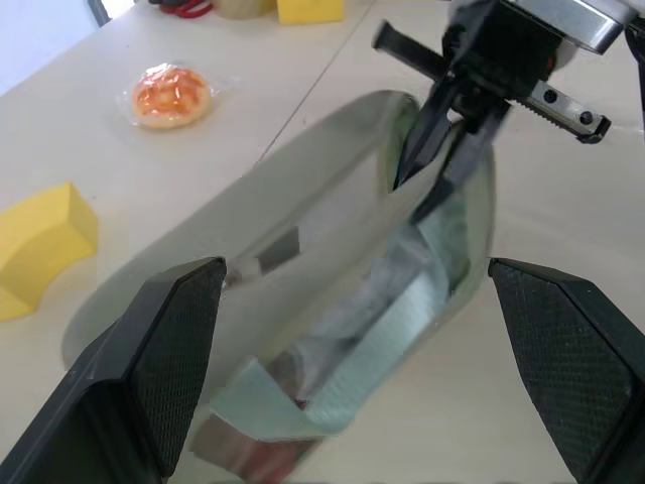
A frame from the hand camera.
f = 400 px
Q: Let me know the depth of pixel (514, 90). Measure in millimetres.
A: It's roughly 181 mm from the lens.
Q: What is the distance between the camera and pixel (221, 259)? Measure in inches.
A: Depth: 4.2 in.
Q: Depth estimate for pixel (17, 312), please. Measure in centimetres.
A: Somewhere near 32.3 cm.
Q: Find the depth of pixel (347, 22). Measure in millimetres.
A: The depth is 613 mm.
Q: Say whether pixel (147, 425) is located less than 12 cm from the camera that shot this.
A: yes
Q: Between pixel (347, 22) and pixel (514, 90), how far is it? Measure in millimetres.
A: 513 mm
